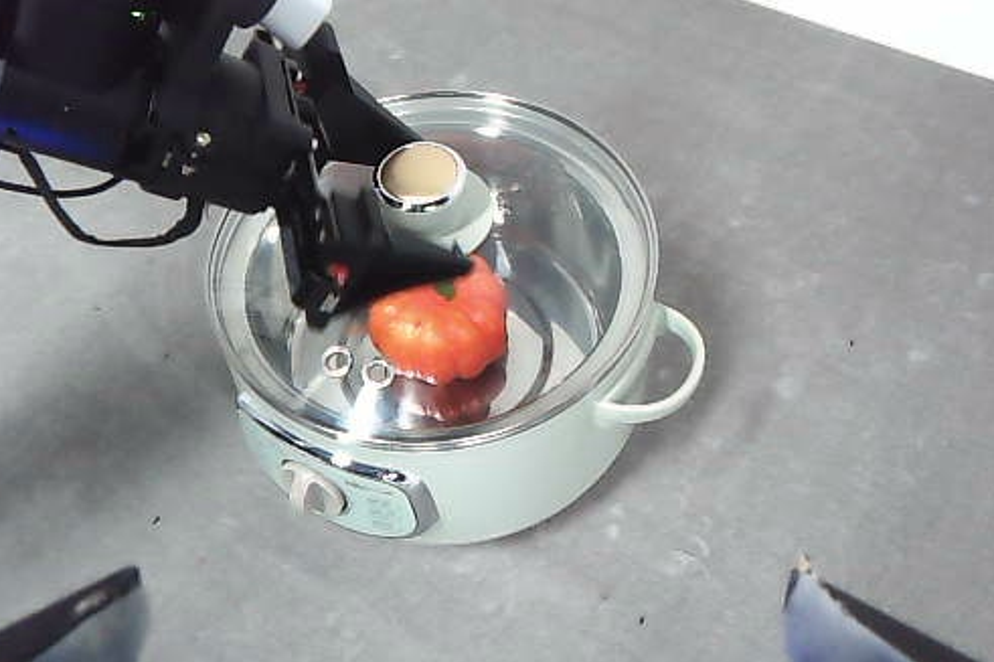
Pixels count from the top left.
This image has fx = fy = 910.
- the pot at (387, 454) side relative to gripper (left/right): Left
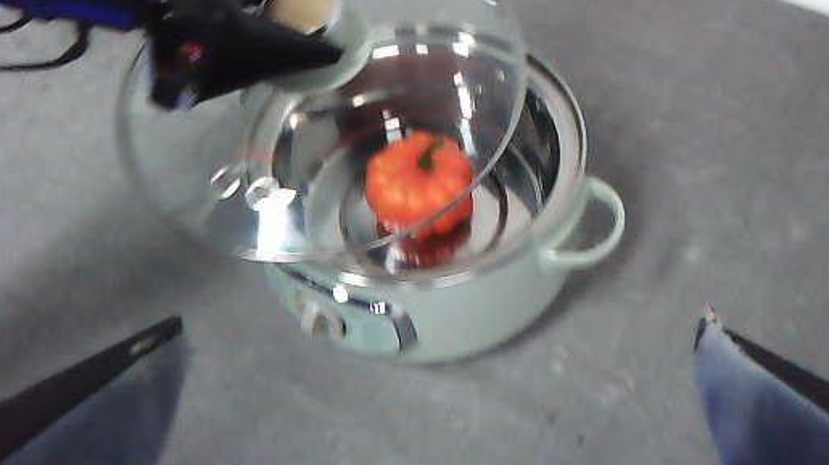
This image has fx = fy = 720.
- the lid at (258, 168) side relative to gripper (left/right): Left
